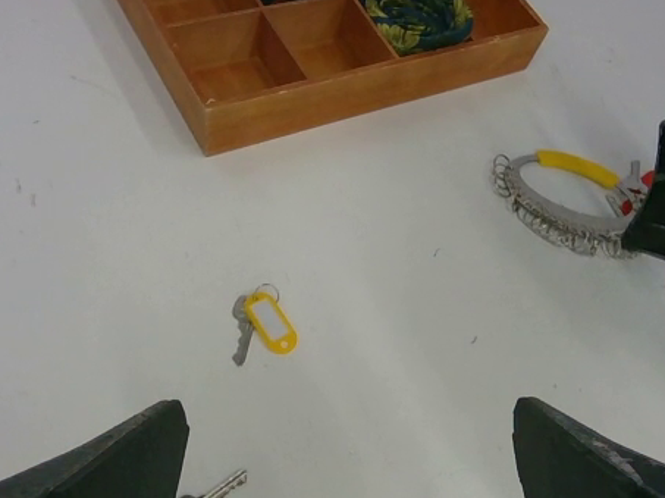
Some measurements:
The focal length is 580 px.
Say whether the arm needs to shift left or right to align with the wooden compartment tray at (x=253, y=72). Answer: Left.
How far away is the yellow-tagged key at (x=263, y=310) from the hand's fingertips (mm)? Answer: 256mm.
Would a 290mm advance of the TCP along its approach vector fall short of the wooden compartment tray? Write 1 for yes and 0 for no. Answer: 1
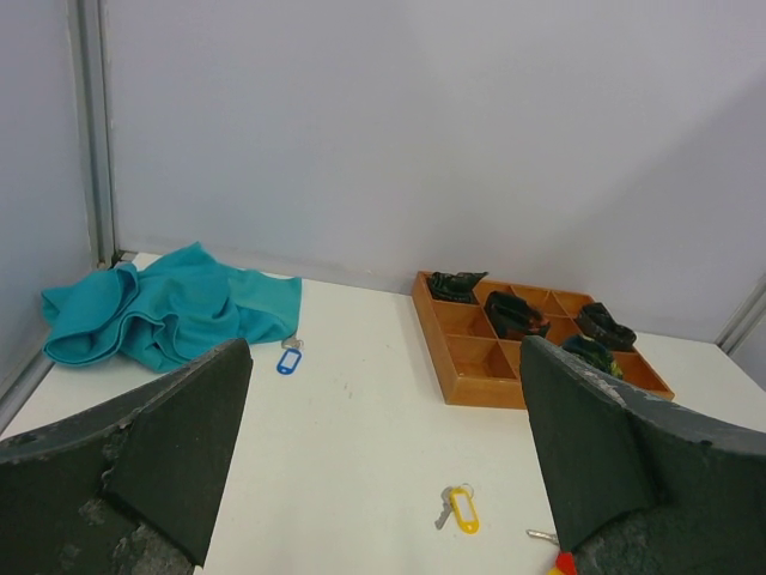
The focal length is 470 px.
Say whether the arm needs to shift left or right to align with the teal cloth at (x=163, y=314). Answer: Left.
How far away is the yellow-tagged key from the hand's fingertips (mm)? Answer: 402mm.
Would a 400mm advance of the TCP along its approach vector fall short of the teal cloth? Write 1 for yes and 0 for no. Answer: 0
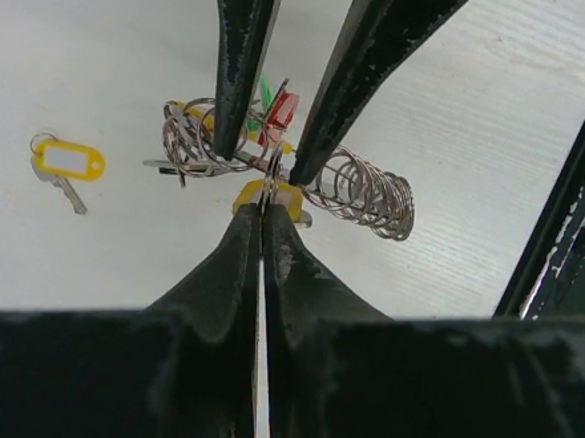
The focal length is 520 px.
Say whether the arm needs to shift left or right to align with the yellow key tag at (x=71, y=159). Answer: Left.
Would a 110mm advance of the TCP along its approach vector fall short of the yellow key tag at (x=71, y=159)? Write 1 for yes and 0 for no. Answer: 1
